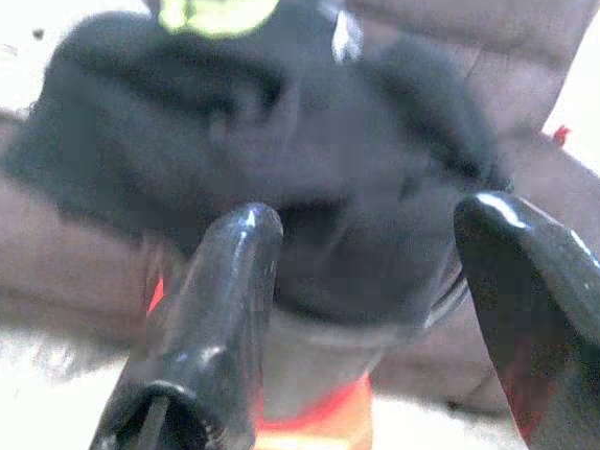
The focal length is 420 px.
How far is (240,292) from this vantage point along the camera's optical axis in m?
0.062

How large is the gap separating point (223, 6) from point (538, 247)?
193 millimetres

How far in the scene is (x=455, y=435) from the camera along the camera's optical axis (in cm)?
95.6

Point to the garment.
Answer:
(275, 134)

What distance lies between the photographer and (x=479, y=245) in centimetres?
8.5

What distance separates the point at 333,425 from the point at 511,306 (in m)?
0.398

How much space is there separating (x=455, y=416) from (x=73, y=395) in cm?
83.7

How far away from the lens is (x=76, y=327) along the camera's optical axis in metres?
0.815

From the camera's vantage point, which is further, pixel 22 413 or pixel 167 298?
pixel 22 413

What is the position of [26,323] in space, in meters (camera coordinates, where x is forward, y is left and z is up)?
(0.902, 0.590, -0.212)

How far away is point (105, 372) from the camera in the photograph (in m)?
0.864

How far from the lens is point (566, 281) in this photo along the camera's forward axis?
6.3 cm

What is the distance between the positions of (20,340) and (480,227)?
1.028 metres

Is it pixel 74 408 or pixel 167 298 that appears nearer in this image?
pixel 167 298

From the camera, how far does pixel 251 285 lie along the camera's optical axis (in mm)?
66

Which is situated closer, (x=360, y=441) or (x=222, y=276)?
(x=222, y=276)

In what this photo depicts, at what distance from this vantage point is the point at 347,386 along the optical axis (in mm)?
405

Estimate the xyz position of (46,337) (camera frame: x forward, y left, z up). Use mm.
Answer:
(891, 539, -240)
